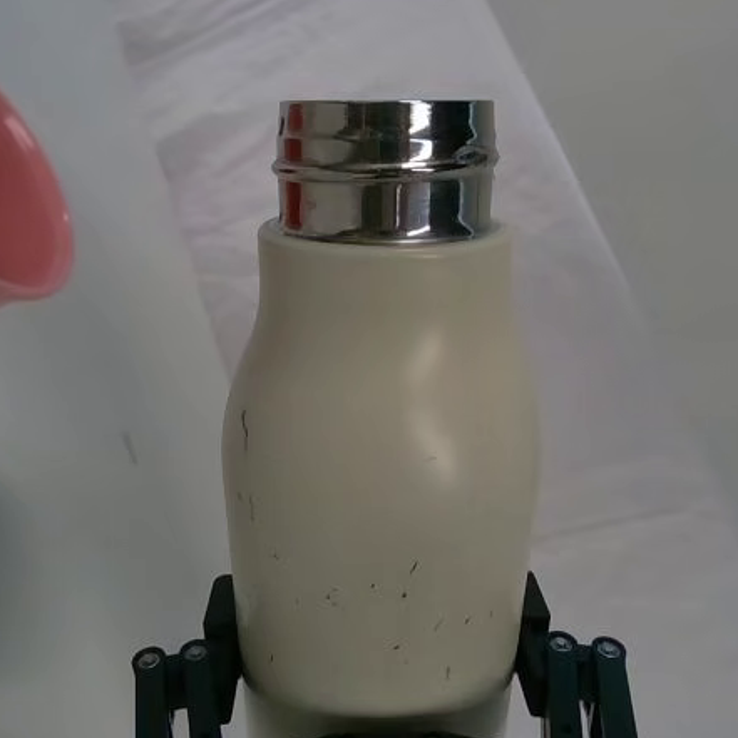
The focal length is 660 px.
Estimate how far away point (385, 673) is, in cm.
13.1
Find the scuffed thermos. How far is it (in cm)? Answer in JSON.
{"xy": [380, 479], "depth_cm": 11.5}
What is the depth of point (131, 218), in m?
0.444
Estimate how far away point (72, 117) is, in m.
0.416
